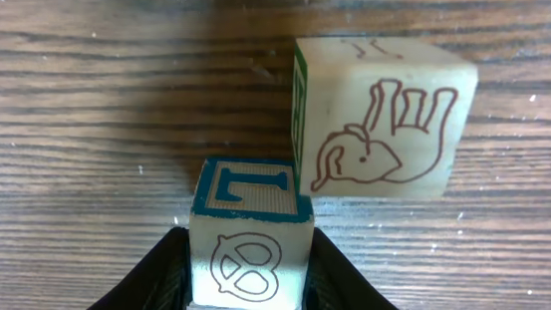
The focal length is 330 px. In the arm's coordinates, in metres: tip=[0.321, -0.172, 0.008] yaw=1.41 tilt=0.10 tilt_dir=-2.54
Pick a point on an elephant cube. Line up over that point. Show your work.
Elephant cube: pixel (382, 115)
Spot straight below the gripper: (235, 245)
Error right in the picture ≈ 0.029 m
Error up in the picture ≈ 0.047 m
Picture right, in the arm's axes = (cos(yaw), sin(yaw)) = (cos(1.41), sin(1.41)) = (0.160, 0.987)
Picture up, in the arm's axes = (-sin(yaw), cos(yaw)) = (-0.987, 0.160)
Move = error right × picture right + error up × picture up = 0.029 × (0.160, 0.987) + 0.047 × (-0.987, 0.160) = (-0.042, 0.036) m
Goal = tip + move = (0.321, -0.172) + (-0.042, 0.036) = (0.279, -0.136) m
Distance to move = √((-0.042)² + 0.036²) = 0.055 m
Lined up before the move (within 0.02 m)? 0.055 ≥ 0.02, so no
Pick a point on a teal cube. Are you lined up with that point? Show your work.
Teal cube: pixel (252, 190)
Spot straight below the gripper: (235, 245)
Error right in the picture ≈ 0.004 m
Error up in the picture ≈ 0.021 m
Picture right, in the arm's axes = (cos(yaw), sin(yaw)) = (cos(1.41), sin(1.41)) = (0.160, 0.987)
Picture up, in the arm's axes = (-sin(yaw), cos(yaw)) = (-0.987, 0.160)
Move = error right × picture right + error up × picture up = 0.004 × (0.160, 0.987) + 0.021 × (-0.987, 0.160) = (-0.020, 0.007) m
Goal = tip + move = (0.321, -0.172) + (-0.020, 0.007) = (0.301, -0.165) m
Distance to move = √((-0.020)² + 0.007²) = 0.021 m
Lined up (within 0.02 m)? 0.021 ≥ 0.02, so no
